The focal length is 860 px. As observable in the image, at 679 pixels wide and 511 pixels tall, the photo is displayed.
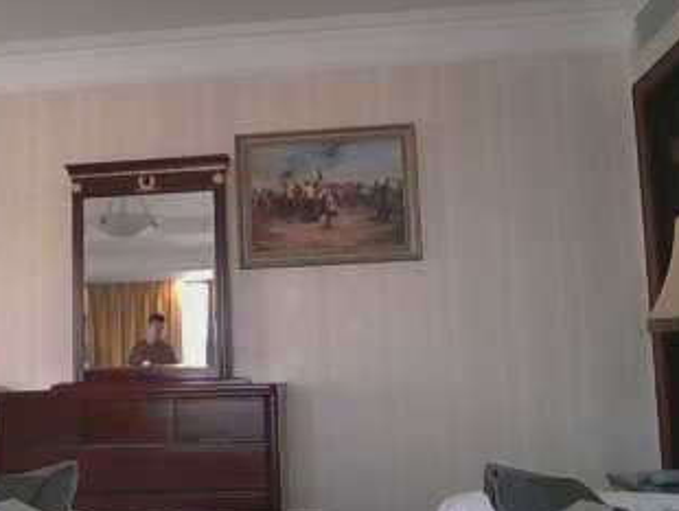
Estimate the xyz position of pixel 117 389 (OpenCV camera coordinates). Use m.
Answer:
(-0.851, 0.513, 3.210)

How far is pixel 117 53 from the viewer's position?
3856 millimetres

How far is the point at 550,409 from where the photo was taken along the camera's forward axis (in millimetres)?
3637

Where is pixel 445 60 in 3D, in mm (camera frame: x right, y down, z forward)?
(456, -851, 3858)

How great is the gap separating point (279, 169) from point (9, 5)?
1317mm

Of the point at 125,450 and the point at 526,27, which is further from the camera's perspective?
the point at 526,27

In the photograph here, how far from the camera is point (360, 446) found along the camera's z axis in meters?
3.613

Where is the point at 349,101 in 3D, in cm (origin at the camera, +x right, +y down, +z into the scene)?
(3.7, -67.2, 383.0)

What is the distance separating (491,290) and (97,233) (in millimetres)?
1718

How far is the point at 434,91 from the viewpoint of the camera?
383.7cm

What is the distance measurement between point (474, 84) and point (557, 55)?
37.4 cm

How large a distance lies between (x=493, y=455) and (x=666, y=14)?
1839 mm

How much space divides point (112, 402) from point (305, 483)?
0.910 m

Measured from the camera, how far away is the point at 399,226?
374.7 centimetres

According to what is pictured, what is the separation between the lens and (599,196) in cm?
376.7

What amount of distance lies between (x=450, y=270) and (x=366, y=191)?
49.0 centimetres

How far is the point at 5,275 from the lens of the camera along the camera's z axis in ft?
12.163

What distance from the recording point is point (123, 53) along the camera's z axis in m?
3.855

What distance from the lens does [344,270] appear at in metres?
3.723
